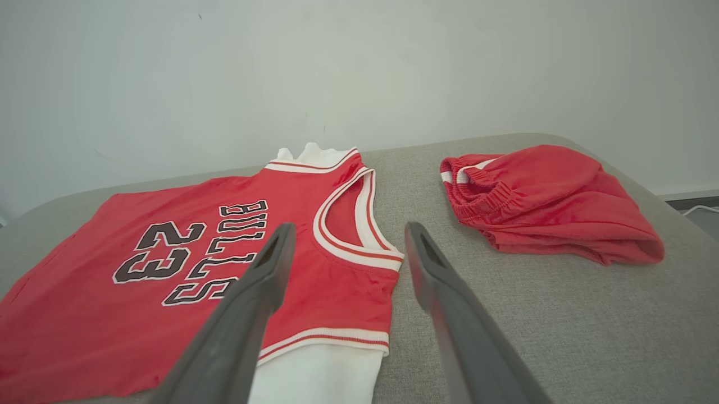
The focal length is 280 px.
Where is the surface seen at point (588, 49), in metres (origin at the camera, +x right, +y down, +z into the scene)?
(0.434, -0.283, 0.500)

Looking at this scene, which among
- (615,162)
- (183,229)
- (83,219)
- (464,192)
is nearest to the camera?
(464,192)

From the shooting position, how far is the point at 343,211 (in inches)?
12.24

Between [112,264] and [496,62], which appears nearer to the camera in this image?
[112,264]

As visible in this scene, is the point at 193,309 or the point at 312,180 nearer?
the point at 193,309

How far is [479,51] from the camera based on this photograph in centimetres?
50.8

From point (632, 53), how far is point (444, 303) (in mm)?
727

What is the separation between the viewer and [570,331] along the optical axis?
18.8cm

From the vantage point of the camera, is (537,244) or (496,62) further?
(496,62)

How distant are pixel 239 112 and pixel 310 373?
54.8cm

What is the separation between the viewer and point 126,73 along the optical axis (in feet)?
1.767

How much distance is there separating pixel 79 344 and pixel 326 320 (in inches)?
8.61

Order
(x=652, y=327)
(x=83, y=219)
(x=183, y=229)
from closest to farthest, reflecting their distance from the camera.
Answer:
(x=652, y=327) < (x=183, y=229) < (x=83, y=219)

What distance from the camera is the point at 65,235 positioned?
14.33 inches

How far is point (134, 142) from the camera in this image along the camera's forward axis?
62.4 cm

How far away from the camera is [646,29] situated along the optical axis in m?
0.475

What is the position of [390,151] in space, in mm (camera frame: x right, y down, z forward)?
(53, -80, 456)

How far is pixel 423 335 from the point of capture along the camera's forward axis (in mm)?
197

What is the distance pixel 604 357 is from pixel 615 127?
628 mm

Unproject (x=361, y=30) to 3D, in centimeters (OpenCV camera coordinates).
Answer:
(0.6, -30.4, 49.3)

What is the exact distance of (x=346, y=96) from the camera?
21.96 inches

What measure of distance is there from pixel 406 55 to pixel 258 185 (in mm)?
364

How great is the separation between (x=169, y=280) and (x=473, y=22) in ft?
1.947
